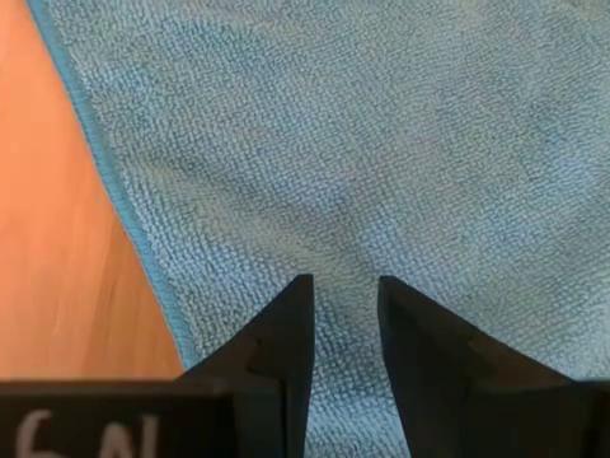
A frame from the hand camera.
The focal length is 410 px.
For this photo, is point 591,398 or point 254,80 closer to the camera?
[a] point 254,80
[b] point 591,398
[b]
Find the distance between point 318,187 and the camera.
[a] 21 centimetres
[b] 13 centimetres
[b]
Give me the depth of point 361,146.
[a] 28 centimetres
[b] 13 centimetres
[b]
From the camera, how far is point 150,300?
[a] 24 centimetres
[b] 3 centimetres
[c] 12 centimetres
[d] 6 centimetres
[c]
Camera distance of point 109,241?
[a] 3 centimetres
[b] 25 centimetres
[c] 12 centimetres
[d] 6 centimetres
[c]
